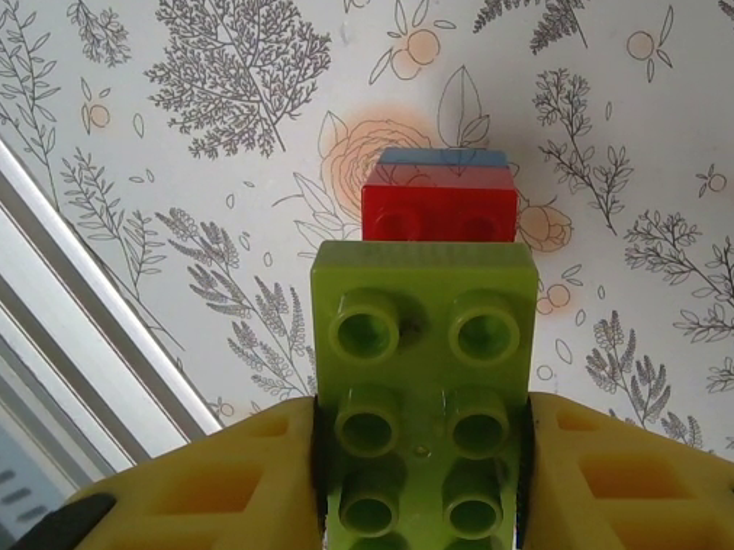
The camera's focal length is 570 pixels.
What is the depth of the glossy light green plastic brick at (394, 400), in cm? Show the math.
Real size ≈ 3.1 cm
Edge pixels: (319, 400), (525, 400)
Size in pixels = 525 - 319 = 206 px
Distance = focal length · real size / size in pixels = 570 · 3.1 / 206 = 8.6 cm
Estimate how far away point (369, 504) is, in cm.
8.6
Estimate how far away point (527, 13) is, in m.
0.173
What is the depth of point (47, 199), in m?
0.206
